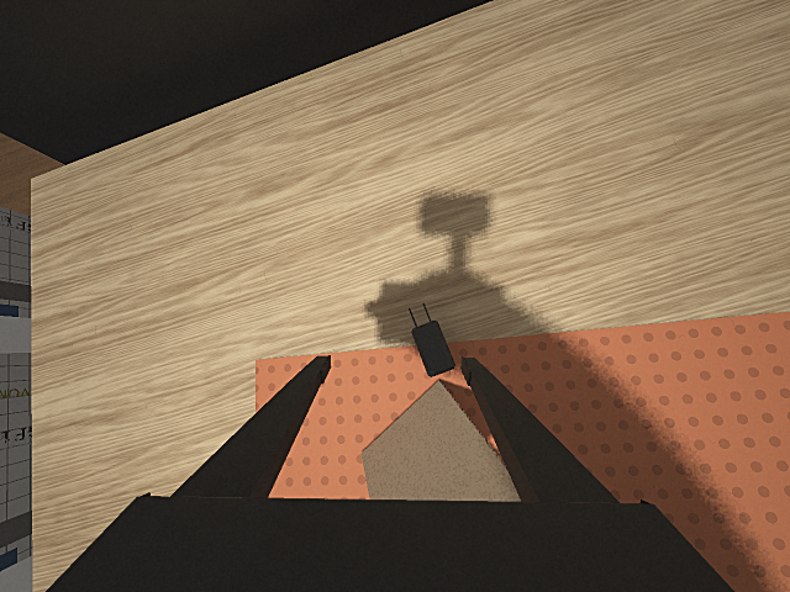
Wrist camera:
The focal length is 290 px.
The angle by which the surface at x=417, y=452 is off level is 56°.
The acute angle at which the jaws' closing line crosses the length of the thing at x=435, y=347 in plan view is 69°.
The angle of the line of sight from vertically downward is 13°.
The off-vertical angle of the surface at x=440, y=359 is 89°.
